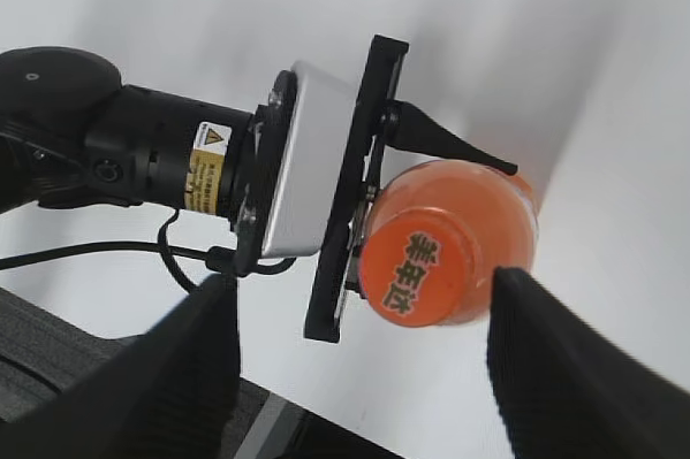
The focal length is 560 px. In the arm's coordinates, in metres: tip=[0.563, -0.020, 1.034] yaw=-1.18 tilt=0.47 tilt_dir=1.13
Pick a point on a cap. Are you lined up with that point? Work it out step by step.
Cap: pixel (417, 267)
Going straight down, the gripper lands at: (397, 286)
Error right in the image ≈ 0.005 m
Error up in the image ≈ 0.005 m
Image right, in the arm's axes = (cos(yaw), sin(yaw)) = (cos(-1.18), sin(-1.18)) = (0.381, -0.925)
Image up, in the arm's axes = (-sin(yaw), cos(yaw)) = (0.925, 0.381)
Move = error right · image right + error up · image up = 0.005 · (0.381, -0.925) + 0.005 · (0.925, 0.381) = (0.007, -0.003) m
Target = tip + move = (0.563, -0.020) + (0.007, -0.003) = (0.570, -0.023) m
Distance to move = √(0.007² + (-0.003)²) = 0.008 m
Lined up (within 0.02 m)? 0.008 < 0.02, so yes
